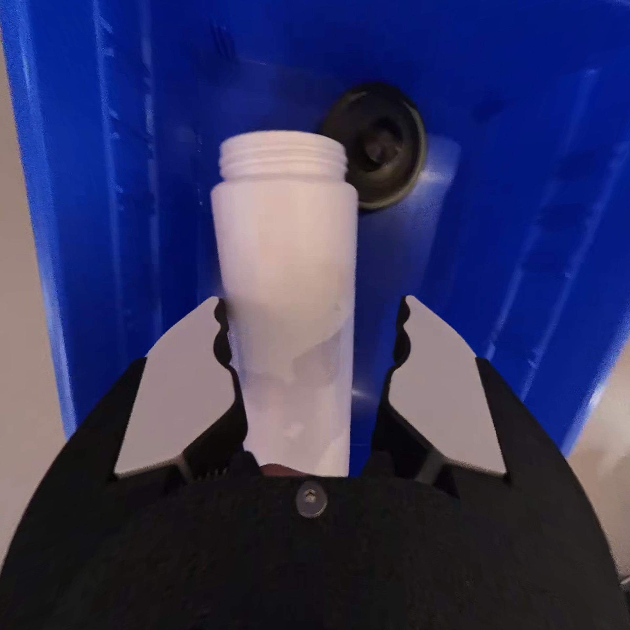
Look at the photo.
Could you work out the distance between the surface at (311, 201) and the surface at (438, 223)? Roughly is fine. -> ~12 centimetres
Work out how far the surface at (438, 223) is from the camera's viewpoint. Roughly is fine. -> That's 19 centimetres.
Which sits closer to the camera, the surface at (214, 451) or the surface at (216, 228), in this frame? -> The surface at (214, 451) is closer to the camera.
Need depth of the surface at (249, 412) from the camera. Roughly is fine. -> The surface at (249, 412) sits about 14 centimetres away.
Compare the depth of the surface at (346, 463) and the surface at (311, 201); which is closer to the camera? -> The surface at (311, 201) is in front.
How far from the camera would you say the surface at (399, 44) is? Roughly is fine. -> The depth is 13 centimetres.
